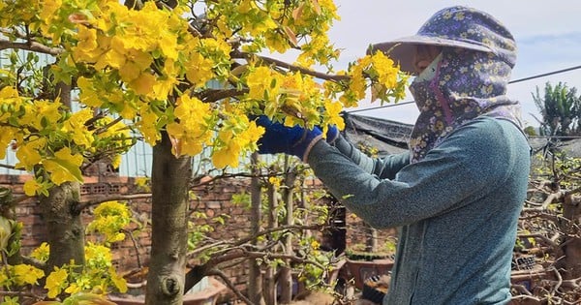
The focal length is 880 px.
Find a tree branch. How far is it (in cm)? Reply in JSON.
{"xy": [291, 67], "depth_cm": 180.9}
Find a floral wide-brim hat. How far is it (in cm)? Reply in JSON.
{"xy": [453, 37], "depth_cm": 188.4}
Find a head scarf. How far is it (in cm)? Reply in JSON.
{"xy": [457, 74], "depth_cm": 187.4}
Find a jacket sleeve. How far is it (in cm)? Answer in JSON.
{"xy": [416, 179], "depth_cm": 175.9}
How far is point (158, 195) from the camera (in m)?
1.853
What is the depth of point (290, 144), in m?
1.849
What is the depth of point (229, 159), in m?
1.365
